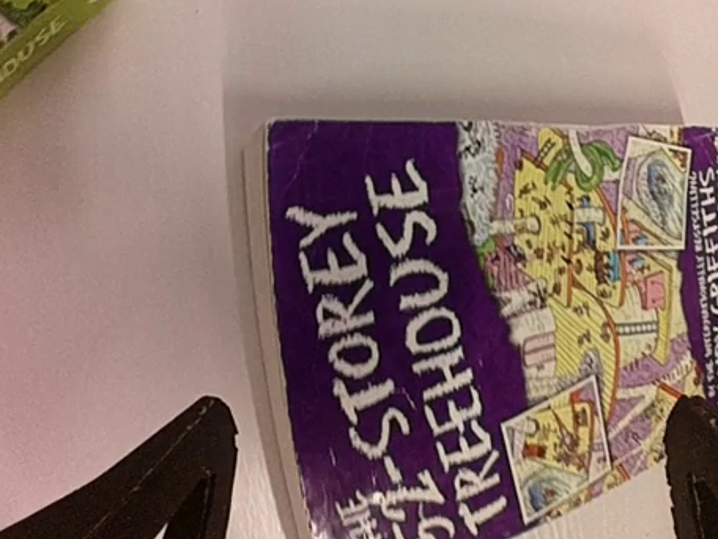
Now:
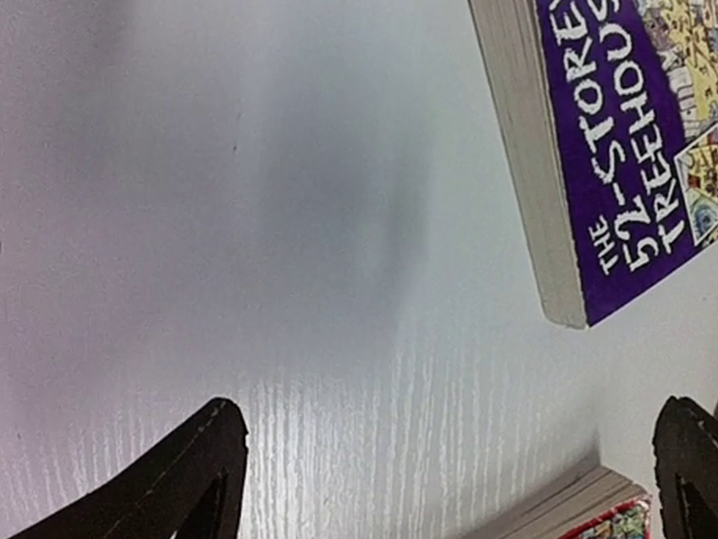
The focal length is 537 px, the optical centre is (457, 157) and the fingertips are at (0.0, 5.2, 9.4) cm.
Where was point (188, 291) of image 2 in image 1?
out of view
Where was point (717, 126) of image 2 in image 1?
[591, 380]
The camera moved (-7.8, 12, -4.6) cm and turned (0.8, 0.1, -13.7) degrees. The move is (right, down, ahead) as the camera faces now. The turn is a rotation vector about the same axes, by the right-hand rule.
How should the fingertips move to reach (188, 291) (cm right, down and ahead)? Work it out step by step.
In image 1: out of view, so can't triangulate
Depth ≈ 12.1 cm
Right of the camera ≈ -6.8 cm
Down from the camera ≈ 3.4 cm
From the fingertips = (right, down, depth) - fingertips = (-6.8, 3.4, 12.1) - (0.0, 5.2, 9.4) = (-6.8, -1.8, 2.7) cm
Between the fingers? no
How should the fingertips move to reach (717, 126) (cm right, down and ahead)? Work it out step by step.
In image 1: (591, 380)
Lens distortion: too large to triangulate
Depth ≈ 20.9 cm
Right of the camera ≈ 11.0 cm
Down from the camera ≈ -1.3 cm
From the fingertips = (right, down, depth) - fingertips = (11.0, -1.3, 20.9) - (0.0, 5.2, 9.4) = (11.0, -6.5, 11.5) cm
Between the fingers? no
